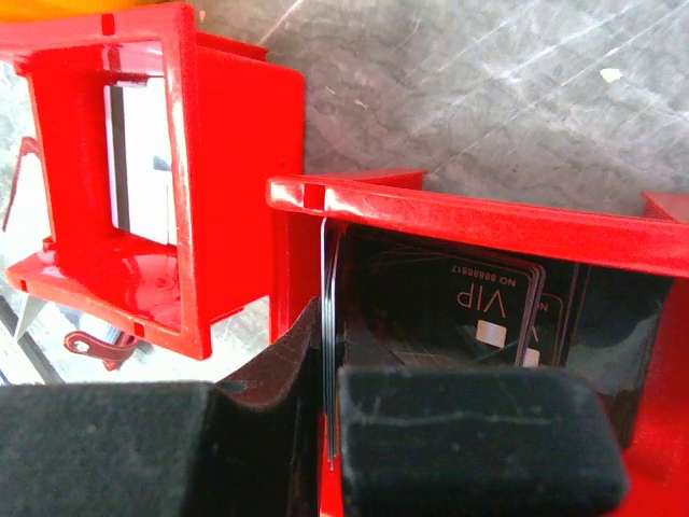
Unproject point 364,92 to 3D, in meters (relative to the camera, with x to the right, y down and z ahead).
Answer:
(0.005, -0.071, 0.184)

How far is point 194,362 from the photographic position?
28.3cm

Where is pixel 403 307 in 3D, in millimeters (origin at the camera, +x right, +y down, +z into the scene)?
(21, 21, 175)

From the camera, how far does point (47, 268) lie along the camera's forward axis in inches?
8.62

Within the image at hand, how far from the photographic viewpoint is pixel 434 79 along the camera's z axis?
169 mm

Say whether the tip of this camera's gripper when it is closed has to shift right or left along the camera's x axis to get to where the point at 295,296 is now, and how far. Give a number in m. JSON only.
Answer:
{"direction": "left", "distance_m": 0.020}

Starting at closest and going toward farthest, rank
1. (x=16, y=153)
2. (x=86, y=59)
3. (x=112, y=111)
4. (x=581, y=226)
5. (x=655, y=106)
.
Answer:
(x=581, y=226)
(x=655, y=106)
(x=86, y=59)
(x=112, y=111)
(x=16, y=153)

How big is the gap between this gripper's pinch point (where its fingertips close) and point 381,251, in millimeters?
35

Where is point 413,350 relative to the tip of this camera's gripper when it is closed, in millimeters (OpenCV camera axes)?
(29, 23, 26)

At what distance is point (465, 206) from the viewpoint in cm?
9.6

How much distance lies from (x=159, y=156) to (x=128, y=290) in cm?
8.4

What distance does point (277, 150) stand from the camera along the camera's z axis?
0.606 ft

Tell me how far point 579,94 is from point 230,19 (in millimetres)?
165

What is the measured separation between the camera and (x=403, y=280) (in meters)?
0.173

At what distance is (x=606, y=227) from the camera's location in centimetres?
8.4

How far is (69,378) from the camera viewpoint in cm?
37.8

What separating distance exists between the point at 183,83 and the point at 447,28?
10.1cm

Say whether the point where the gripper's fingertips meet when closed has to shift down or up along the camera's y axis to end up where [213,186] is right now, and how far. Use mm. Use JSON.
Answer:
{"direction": "up", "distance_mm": 42}

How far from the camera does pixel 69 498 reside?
0.029 meters

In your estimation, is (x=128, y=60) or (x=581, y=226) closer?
(x=581, y=226)

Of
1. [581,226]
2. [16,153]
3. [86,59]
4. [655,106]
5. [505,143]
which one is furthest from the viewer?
[16,153]

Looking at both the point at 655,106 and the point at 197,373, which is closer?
the point at 655,106

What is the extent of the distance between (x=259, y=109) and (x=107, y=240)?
161mm

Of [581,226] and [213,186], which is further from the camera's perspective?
[213,186]

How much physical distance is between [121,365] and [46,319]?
0.343 feet

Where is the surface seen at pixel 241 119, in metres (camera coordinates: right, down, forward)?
(-0.042, -0.052, 0.161)

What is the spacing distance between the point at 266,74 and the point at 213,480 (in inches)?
6.54
